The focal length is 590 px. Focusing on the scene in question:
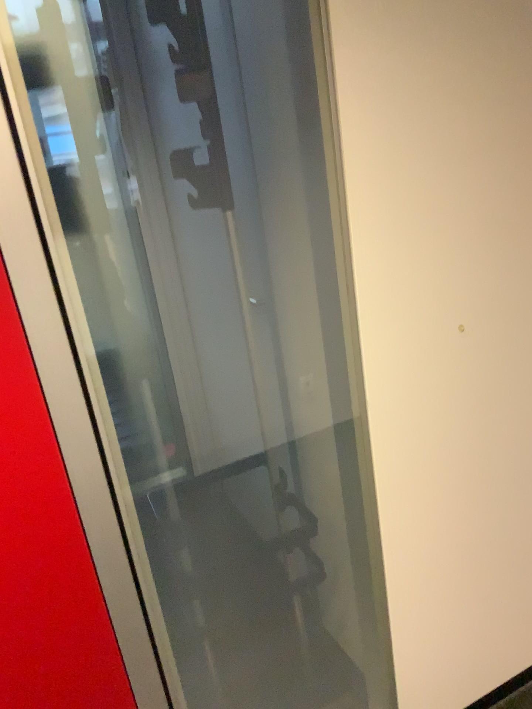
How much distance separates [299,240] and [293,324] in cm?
23

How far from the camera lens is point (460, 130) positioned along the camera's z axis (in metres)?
1.04

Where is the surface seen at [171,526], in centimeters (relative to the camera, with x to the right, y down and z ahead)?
(-38, 74, 244)

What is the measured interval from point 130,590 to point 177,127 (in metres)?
1.53

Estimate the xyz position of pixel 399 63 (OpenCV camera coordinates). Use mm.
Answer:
(219, -462, 960)

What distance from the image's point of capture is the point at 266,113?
1.25m

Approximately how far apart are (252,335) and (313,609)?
0.94 m

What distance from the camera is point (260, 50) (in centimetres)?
122

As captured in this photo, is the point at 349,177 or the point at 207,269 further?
the point at 207,269

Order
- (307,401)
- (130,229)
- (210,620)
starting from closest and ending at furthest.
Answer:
(307,401) < (210,620) < (130,229)

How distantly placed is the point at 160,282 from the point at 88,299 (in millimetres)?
1467

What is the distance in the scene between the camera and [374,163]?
0.98 metres

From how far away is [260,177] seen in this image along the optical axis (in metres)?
1.36

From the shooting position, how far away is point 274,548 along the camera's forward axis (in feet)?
6.99

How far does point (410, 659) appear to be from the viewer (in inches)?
51.9

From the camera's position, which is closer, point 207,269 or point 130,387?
point 130,387

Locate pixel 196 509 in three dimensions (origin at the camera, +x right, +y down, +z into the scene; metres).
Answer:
(-0.30, 0.72, 2.59)

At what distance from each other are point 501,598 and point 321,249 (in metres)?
0.98

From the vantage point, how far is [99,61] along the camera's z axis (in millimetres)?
2305

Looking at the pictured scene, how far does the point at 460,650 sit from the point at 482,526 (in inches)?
12.9

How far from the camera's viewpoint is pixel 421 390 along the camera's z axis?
1.15 metres

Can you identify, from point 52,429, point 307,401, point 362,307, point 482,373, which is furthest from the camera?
point 307,401

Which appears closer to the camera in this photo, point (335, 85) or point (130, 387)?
point (335, 85)
